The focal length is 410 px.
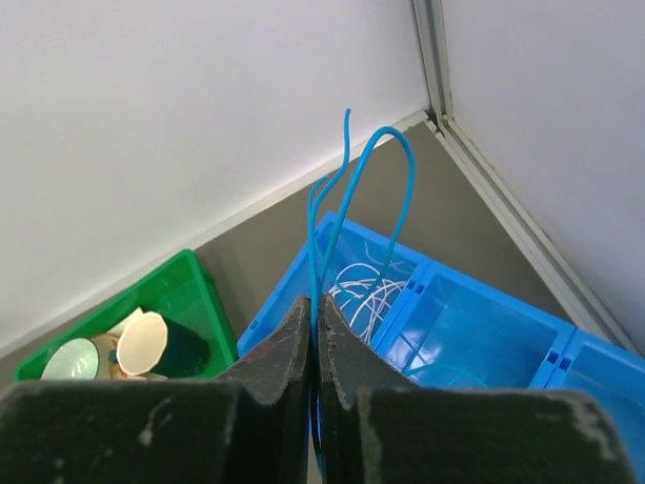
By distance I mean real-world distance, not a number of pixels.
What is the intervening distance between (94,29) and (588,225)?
0.584 metres

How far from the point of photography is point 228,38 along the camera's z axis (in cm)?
50.3

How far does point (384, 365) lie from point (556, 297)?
50.4 centimetres

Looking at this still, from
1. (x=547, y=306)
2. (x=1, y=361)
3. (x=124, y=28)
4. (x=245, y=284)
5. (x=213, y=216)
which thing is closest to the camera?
(x=124, y=28)

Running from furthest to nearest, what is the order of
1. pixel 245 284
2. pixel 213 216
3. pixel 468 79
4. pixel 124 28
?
1. pixel 213 216
2. pixel 245 284
3. pixel 468 79
4. pixel 124 28

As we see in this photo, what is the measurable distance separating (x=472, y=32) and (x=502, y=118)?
112 millimetres

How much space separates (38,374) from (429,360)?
25.38 inches

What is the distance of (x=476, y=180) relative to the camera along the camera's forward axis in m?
0.618

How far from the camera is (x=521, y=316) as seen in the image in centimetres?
40.9

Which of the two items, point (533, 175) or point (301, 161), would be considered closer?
point (533, 175)

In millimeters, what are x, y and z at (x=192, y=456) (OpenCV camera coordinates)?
(-10, 16, 30)

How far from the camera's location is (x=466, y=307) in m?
0.501

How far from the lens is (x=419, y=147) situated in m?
0.670

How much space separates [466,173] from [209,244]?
44.6cm

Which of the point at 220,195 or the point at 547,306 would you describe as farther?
the point at 220,195

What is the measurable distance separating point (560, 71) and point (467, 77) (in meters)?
0.208

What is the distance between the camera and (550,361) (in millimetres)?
378

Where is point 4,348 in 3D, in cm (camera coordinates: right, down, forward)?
(-62.8, 21.1, 80.9)

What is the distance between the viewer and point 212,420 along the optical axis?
32mm

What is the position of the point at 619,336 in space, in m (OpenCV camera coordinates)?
(0.358, 0.114, 0.488)

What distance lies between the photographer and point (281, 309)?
526 mm

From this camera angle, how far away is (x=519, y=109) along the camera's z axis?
0.470m

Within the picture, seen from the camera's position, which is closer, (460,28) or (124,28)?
(124,28)
